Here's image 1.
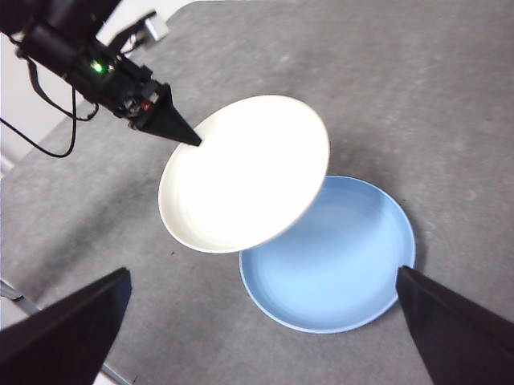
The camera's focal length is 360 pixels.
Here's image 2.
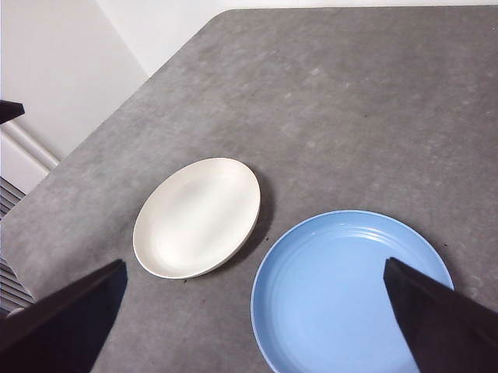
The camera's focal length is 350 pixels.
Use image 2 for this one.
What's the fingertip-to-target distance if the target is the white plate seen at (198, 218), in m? The white plate seen at (198, 218) is located 0.403 meters from the end effector's fingertips.
